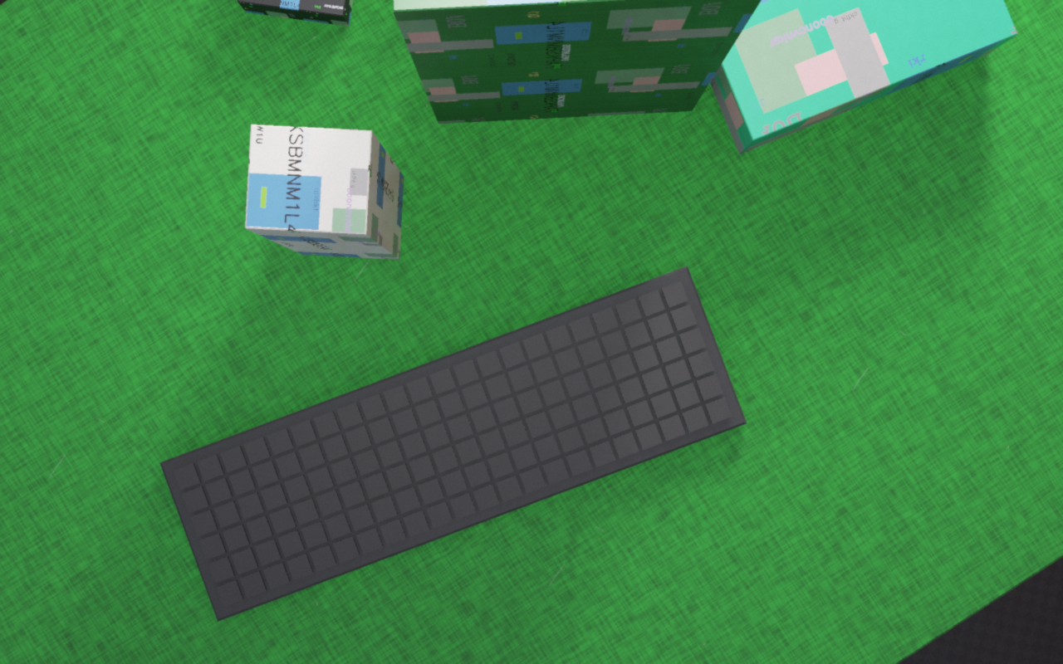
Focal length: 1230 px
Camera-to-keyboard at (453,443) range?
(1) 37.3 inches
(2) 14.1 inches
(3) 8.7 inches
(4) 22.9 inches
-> 1
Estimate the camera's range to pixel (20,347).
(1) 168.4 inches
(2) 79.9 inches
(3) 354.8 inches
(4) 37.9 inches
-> 4
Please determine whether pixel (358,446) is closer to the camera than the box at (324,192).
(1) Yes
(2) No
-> 2
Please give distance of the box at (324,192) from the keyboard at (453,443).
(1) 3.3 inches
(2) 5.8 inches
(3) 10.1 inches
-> 3
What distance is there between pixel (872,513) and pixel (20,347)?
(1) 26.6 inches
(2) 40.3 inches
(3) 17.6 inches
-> 1
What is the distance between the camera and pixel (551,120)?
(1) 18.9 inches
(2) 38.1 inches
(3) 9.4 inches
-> 2
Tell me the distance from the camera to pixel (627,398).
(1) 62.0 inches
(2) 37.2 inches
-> 2
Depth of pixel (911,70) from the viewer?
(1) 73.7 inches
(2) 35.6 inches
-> 2
